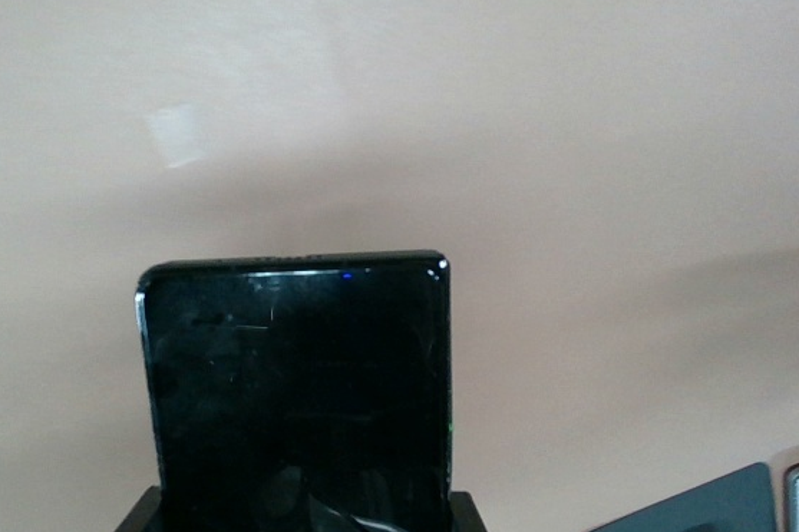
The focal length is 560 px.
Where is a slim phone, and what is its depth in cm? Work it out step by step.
Location: (300, 372)
Edge pixels: (157, 444), (449, 444)
Size in pixels = 449 - 157 = 292 px
Actual size: about 7.2 cm
Distance from the camera = focal length * actual size / size in pixels = 560 * 7.2 / 292 = 13.8 cm
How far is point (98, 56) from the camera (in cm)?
28.6
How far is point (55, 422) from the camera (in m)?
0.35
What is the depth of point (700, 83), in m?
0.33
